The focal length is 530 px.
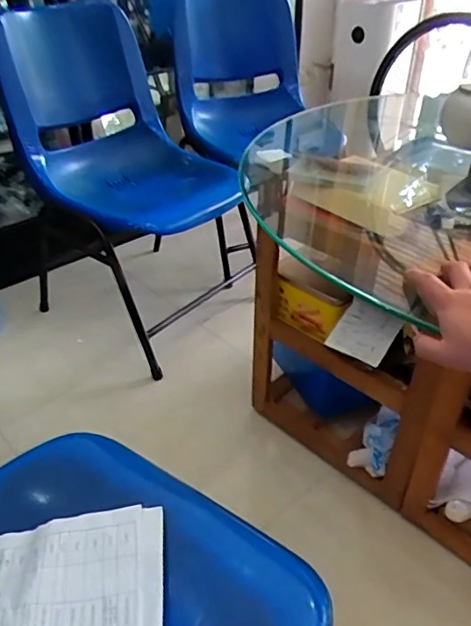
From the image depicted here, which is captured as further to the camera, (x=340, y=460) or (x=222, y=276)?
(x=222, y=276)

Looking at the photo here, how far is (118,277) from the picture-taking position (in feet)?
4.296

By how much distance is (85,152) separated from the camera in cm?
138.8

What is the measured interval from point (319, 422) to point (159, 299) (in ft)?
2.239

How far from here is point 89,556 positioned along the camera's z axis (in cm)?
55.7

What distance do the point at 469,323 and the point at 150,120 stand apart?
1362 millimetres

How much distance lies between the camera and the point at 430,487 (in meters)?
0.946

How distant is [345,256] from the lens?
0.902m

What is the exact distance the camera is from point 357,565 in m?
0.987

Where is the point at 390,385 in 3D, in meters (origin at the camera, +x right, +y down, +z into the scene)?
(0.278, 0.130, 0.944)

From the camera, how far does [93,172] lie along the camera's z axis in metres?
1.373

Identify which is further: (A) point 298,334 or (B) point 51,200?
(B) point 51,200

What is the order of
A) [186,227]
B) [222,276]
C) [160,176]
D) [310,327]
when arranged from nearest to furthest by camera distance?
[310,327] → [186,227] → [160,176] → [222,276]

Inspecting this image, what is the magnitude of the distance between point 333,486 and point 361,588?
201 millimetres

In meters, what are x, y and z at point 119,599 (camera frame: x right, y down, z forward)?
(-0.116, 0.286, 0.523)

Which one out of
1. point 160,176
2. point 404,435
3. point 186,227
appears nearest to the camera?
point 404,435

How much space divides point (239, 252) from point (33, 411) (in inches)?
30.75

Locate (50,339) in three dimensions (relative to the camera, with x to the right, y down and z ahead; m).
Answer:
(-0.516, 0.073, 1.476)

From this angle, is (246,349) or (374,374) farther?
(246,349)

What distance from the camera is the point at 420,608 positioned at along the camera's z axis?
3.047 feet

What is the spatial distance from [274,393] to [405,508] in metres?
0.379

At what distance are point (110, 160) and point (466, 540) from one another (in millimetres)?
1200

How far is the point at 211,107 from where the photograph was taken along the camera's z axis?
1799mm
